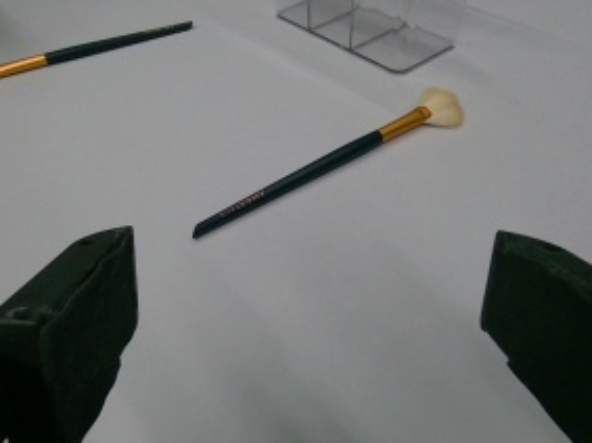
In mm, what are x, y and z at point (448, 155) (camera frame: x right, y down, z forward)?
(76, -33, 234)

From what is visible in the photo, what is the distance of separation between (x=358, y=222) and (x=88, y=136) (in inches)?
6.53

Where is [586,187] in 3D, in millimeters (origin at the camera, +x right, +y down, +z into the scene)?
(133, -16, 216)

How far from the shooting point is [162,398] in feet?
0.511

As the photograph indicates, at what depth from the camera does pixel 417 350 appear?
0.165 m

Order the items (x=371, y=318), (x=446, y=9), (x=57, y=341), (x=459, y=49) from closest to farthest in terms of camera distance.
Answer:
(x=57, y=341) → (x=371, y=318) → (x=446, y=9) → (x=459, y=49)

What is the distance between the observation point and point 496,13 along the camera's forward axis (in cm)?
33.9

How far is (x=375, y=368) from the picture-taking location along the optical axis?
0.528 feet

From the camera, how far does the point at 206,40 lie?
1.085 ft

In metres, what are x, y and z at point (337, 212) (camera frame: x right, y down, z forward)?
(0.019, -0.004, 0.211)

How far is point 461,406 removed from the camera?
0.498 feet

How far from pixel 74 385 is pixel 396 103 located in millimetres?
239

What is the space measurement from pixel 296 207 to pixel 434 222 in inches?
2.43

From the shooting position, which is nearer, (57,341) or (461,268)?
(57,341)

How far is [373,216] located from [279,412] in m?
0.096

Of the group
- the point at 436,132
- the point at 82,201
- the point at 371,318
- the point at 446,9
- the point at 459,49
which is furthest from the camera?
the point at 459,49

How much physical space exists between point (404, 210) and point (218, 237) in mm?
85

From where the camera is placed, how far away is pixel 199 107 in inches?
10.71

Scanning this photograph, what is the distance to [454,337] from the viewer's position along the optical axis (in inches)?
6.62

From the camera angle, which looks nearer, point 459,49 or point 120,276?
point 120,276

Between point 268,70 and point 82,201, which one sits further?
point 268,70

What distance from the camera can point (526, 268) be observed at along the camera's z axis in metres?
0.087

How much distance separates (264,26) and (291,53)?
0.048 meters
